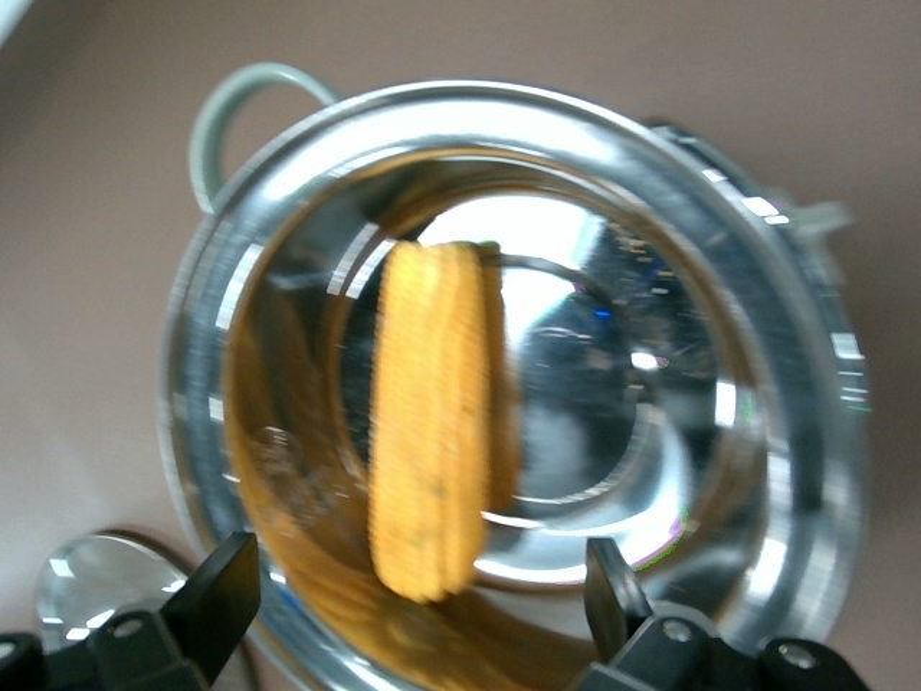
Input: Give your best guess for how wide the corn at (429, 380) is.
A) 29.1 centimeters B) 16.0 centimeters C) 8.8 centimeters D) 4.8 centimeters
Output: D) 4.8 centimeters
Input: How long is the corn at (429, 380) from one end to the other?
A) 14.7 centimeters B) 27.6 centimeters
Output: A) 14.7 centimeters
